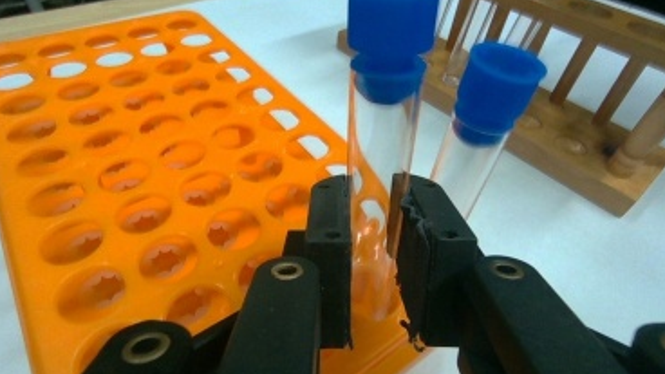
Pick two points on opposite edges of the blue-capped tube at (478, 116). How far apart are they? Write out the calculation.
True size ~ 3.3 cm
Endpoints: (442, 184), (515, 47)
Apparent size = sqrt((515 - 442)**2 + (184 - 47)**2) = 155 px
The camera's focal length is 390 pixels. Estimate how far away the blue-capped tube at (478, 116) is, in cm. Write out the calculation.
Distance from the camera = focal length * true size / apparent size = 390 * 3.3 / 155 = 8.3 cm
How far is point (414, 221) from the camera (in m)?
0.082
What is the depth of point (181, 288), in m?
0.117
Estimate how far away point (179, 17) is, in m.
0.242
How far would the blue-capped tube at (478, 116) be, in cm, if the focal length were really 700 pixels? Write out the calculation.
Distance from the camera = focal length * true size / apparent size = 700 * 3.3 / 155 = 14.9 cm
